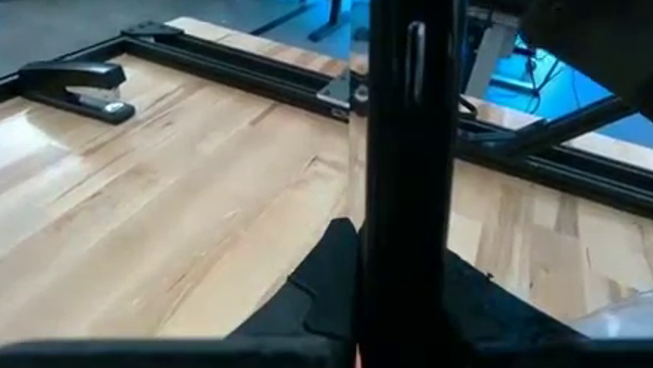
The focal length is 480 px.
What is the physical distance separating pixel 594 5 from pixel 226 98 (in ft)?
1.612

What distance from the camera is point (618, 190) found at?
481mm

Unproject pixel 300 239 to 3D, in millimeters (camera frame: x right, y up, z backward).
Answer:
(-21, -45, -398)

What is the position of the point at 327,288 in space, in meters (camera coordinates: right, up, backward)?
(0.000, -0.016, -0.073)

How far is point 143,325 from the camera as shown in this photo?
0.312 m

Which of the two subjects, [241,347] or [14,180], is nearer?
[241,347]

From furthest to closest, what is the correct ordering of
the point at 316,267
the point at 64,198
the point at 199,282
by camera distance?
the point at 64,198, the point at 199,282, the point at 316,267

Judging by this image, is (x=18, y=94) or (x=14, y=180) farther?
(x=18, y=94)

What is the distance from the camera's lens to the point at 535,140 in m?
0.494

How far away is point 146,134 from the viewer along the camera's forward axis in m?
0.498

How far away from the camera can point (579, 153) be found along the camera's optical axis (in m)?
0.530

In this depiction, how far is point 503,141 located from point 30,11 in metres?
3.668

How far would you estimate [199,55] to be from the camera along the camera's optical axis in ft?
2.064

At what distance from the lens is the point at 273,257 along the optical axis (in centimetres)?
37.7

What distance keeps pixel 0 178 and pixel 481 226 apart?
0.424 meters

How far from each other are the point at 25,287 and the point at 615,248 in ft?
1.569

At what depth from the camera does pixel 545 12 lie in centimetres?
14.3

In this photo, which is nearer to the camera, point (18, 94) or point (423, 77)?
point (423, 77)

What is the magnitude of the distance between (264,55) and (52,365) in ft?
2.263

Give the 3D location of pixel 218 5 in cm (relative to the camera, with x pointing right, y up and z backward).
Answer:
(-86.7, 144.3, -381.9)

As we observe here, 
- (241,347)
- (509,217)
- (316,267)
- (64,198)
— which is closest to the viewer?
(241,347)

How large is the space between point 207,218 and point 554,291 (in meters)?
0.288

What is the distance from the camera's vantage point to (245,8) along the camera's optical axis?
381.1 cm
